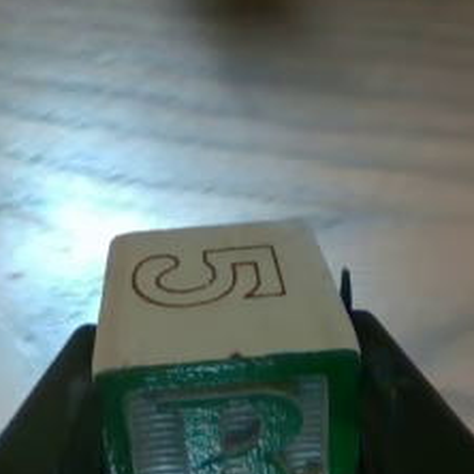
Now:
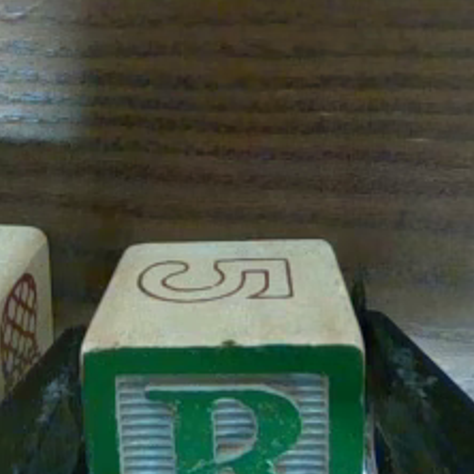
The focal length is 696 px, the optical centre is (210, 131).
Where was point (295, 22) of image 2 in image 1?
out of view
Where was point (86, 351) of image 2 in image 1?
on the gripper
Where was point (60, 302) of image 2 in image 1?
out of view
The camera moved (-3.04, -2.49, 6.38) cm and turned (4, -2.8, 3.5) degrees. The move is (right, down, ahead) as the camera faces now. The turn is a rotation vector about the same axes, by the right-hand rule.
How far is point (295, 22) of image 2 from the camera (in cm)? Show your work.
Same point in image 1: out of view, so can't triangulate
Depth ~ 9.4 cm
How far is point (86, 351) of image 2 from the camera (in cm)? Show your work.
Same point in image 1: it moves with the camera, so can't triangulate
Depth ~ 8.0 cm
